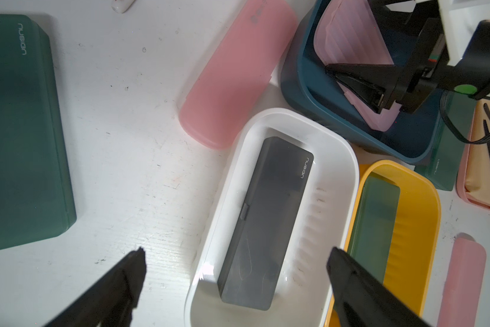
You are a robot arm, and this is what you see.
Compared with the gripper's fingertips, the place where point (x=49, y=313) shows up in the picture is lower.
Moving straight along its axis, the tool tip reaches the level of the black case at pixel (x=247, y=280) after 8.3 cm.
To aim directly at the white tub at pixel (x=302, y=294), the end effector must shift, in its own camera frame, down.
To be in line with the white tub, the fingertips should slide 8.5 cm to the right.
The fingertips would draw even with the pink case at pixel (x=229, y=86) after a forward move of 19.3 cm.
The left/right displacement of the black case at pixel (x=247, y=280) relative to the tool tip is 1.3 cm to the right.
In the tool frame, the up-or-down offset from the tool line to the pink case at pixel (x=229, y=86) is 3.7 cm up.
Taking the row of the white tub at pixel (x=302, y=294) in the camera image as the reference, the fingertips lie above it.
